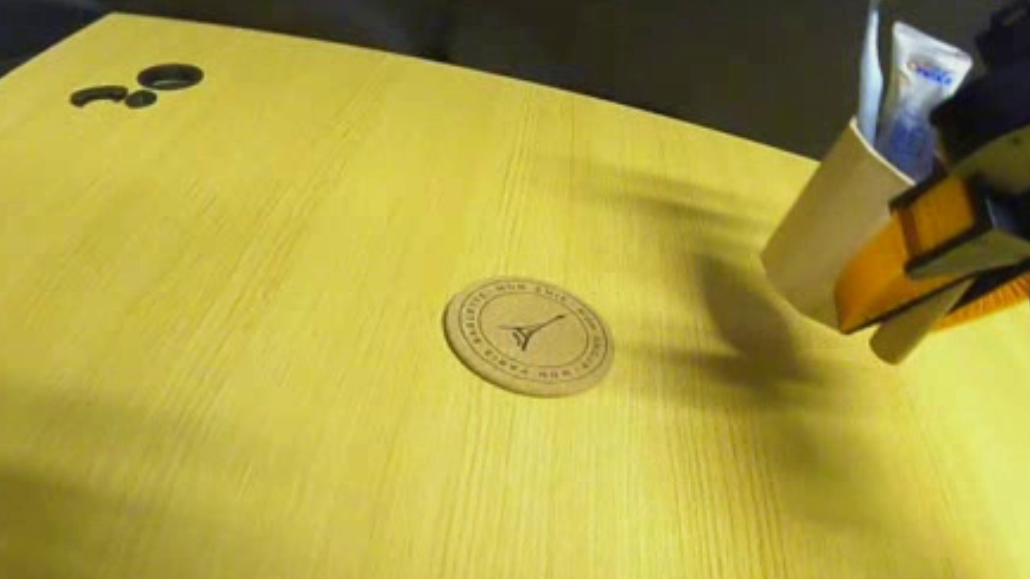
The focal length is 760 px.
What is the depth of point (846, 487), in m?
0.354
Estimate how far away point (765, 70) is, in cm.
61.5
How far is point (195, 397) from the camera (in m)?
0.312
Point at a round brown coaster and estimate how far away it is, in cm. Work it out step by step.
Pixel: (528, 331)
Edge pixels: (447, 336), (608, 336)
Size in the image = 608 − 447 = 161 px
Actual size ≈ 8.9 cm
Depth = focal length × actual size ÷ size in the image = 760 × 8.9 ÷ 161 = 42.0 cm
